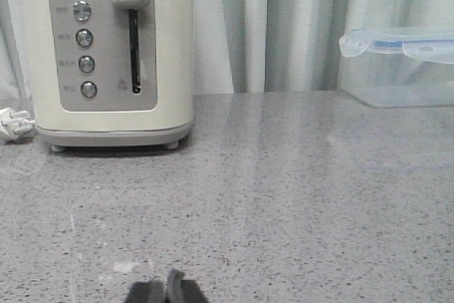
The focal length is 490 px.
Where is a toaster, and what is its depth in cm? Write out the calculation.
Location: (113, 64)
Edge pixels: (29, 67), (193, 67)
Span in pixels = 193 - 29 = 164 px
Physical span ≈ 14.2 cm
Depth = focal length · physical span / span in pixels = 490 · 14.2 / 164 = 42.4 cm
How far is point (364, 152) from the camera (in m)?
0.445
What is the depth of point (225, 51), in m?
0.659
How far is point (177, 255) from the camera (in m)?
0.289
